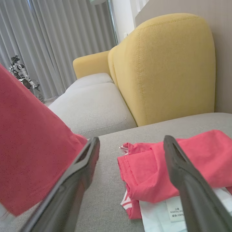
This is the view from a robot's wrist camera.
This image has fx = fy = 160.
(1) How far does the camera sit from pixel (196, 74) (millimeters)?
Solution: 541
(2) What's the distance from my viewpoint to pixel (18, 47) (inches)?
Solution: 136.8
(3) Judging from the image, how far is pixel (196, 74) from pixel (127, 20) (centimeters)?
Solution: 178.0
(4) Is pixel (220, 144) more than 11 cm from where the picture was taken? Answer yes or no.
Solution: Yes.
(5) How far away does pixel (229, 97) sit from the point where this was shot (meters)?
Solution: 0.536
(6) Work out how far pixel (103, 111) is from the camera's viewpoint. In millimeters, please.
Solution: 753
